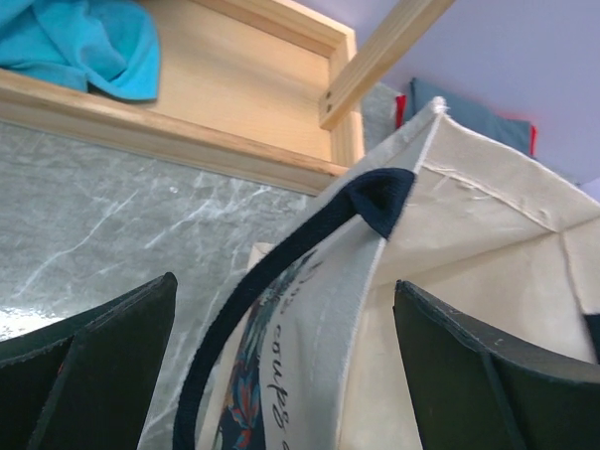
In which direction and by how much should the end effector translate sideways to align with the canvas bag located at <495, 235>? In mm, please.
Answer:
139 millimeters right
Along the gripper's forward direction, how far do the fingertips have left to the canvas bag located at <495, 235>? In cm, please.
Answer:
9.1 centimeters
